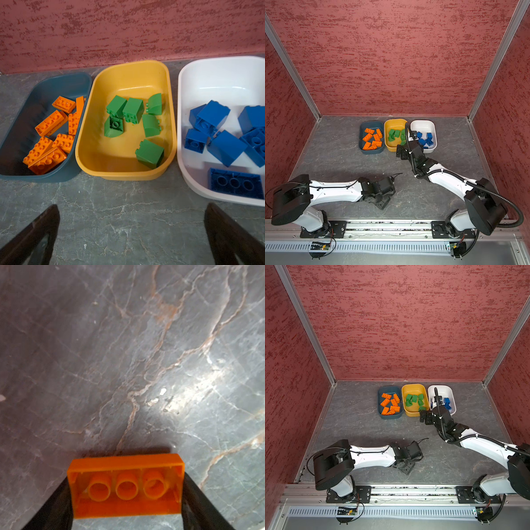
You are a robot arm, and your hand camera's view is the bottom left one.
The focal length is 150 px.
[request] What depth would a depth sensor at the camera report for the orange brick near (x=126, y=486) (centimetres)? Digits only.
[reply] 8.8
